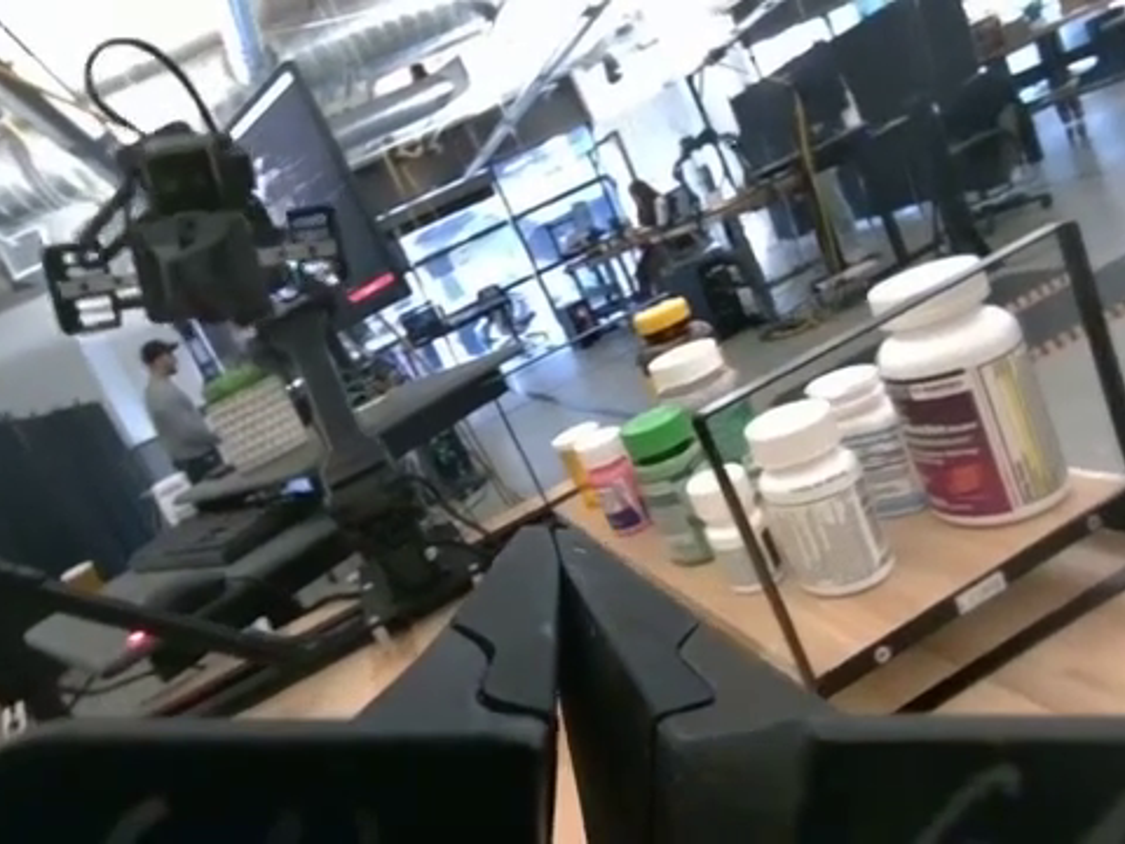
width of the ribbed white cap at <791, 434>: 4 cm
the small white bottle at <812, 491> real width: 5 cm
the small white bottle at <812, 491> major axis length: 10 cm
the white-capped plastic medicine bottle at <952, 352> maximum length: 13 cm
